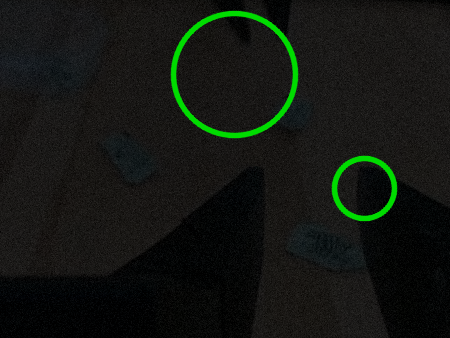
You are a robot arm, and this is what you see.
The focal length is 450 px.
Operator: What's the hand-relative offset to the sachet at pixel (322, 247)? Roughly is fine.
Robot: Shift 3 centimetres to the right, 15 centimetres down and 17 centimetres forward.
